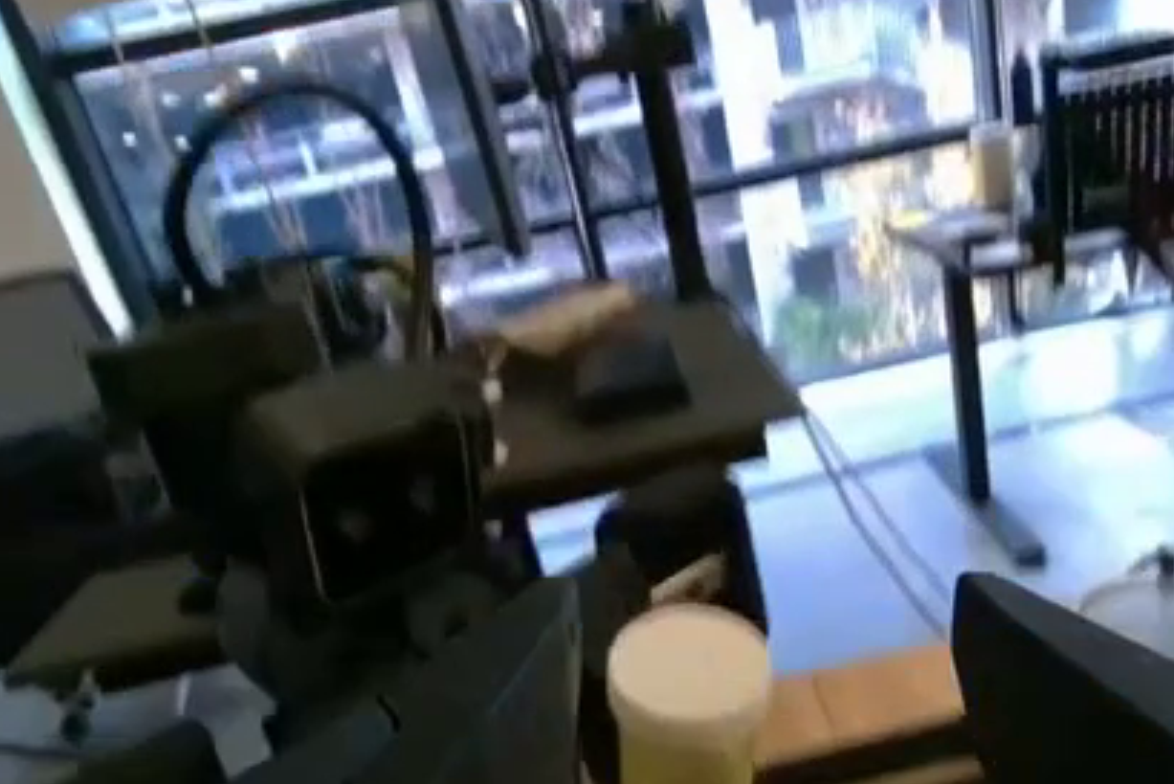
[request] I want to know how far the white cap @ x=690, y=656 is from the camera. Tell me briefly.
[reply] Relative to the camera, the white cap @ x=690, y=656 sits at a depth of 15 centimeters.
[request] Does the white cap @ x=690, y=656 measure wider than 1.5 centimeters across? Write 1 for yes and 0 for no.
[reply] 1
